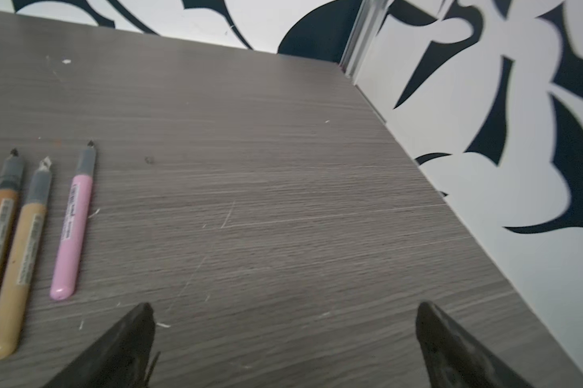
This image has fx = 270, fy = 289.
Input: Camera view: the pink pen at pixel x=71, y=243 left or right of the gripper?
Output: left
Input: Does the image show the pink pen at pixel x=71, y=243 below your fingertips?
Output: no
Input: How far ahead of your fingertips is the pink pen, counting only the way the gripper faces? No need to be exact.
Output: 0.06m
